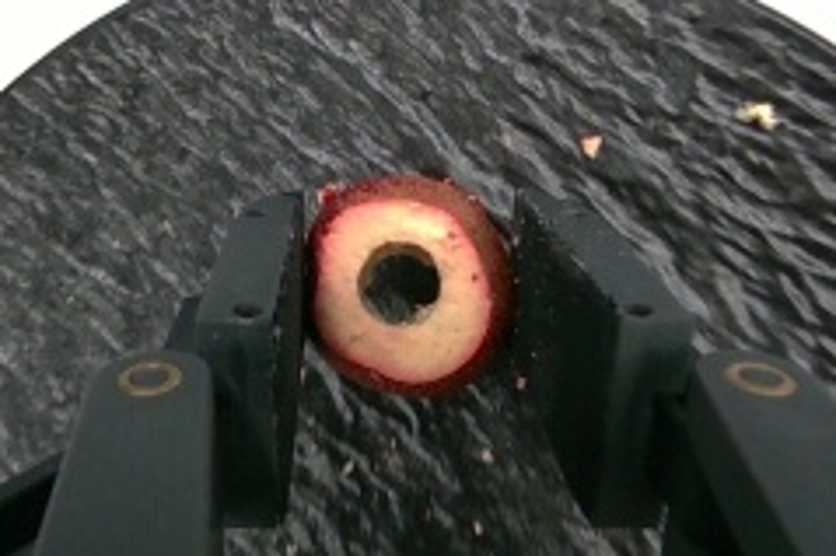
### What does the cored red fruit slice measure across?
About 0.9 inches

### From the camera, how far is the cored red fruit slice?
About 3.8 inches

